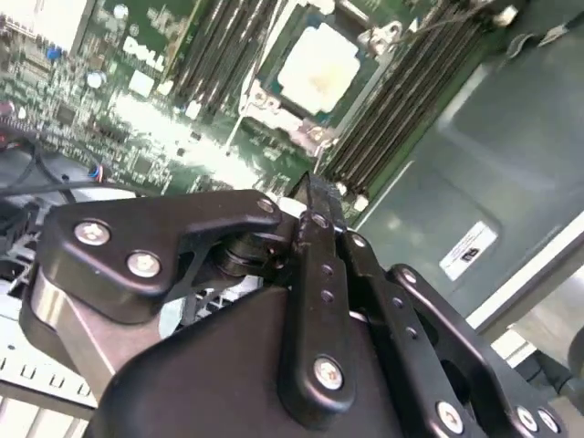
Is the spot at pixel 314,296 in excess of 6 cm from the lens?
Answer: yes
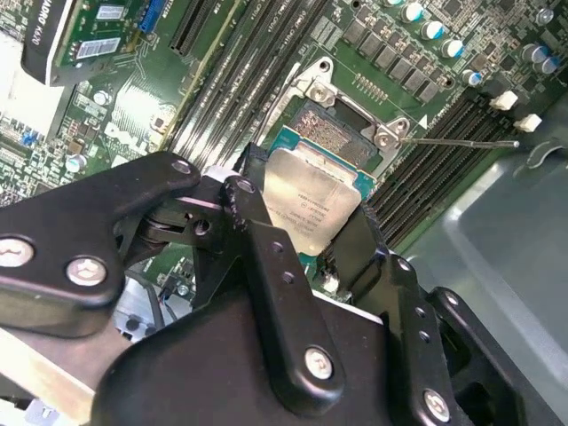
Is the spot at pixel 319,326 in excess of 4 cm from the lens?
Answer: yes
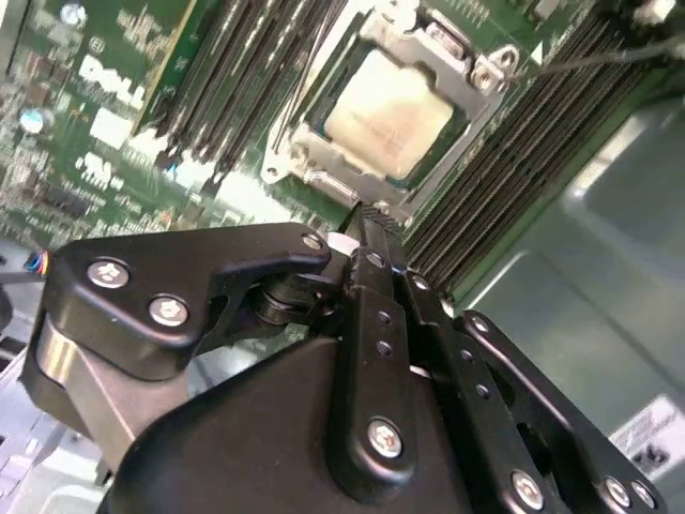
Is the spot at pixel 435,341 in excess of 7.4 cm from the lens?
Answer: yes
